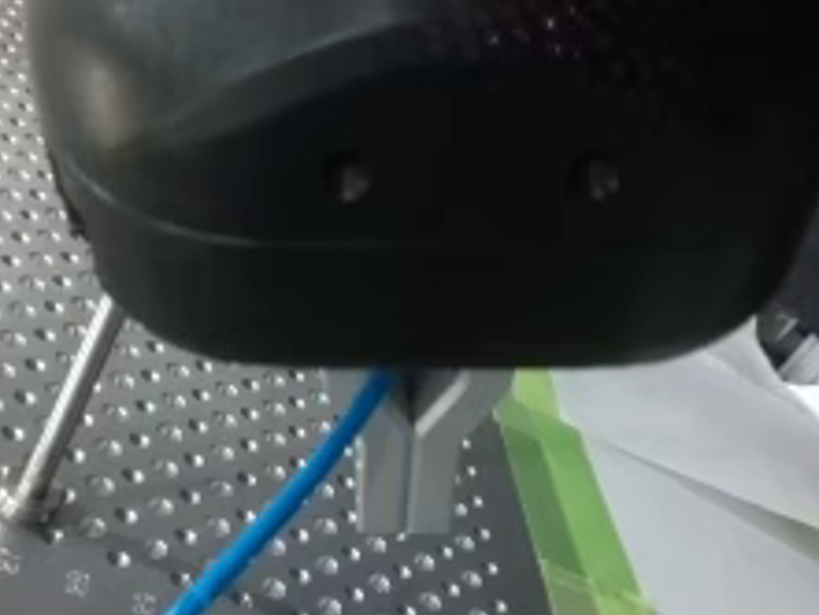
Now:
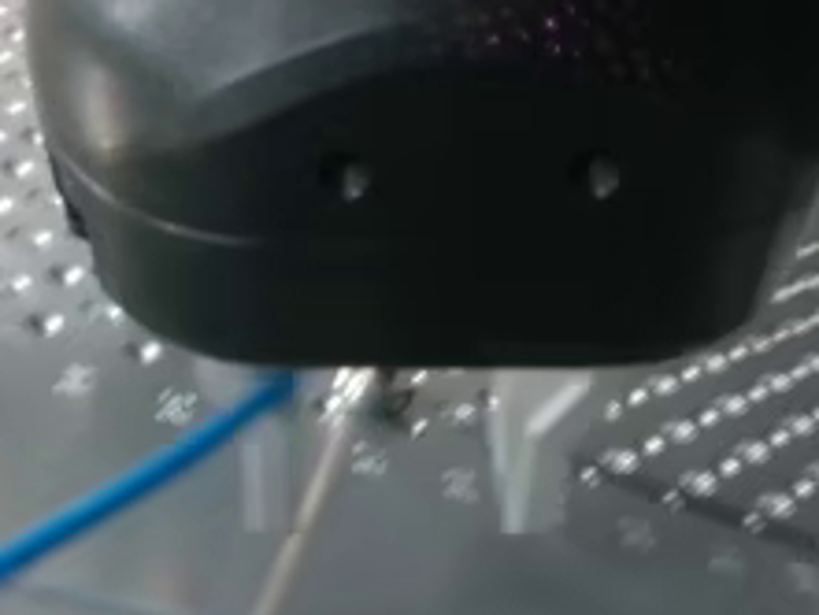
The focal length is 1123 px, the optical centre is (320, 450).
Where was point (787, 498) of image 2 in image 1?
[342, 602]
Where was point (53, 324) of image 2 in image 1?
out of view
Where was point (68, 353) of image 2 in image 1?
out of view
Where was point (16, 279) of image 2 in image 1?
out of view
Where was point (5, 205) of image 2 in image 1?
out of view
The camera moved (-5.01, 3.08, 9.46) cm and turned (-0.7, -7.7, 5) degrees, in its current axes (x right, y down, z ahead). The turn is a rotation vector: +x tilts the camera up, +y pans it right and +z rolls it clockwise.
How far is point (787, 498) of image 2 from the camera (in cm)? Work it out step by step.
In image 1: (342, 602)
Lens distortion: small
Without the rotation = (342, 602) rotated by (0.7, 7.7, -5) degrees = (507, 581)
Disparity in x = 507 - 787 = -280 px
Pixels from centre = 507 - 320 = 187 px
Depth = (focal length * move right - pixels from centre * move ahead) / disparity = (1123 * (-5.01) - 187 * 9.46) / (-280) = (-5626.23 - 1769.02) / (-280) = -7395.25 / (-280) = 26.4 cm
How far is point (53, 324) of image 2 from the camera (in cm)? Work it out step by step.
In image 1: out of view, so can't triangulate
Depth by eye ≈ 22.7 cm
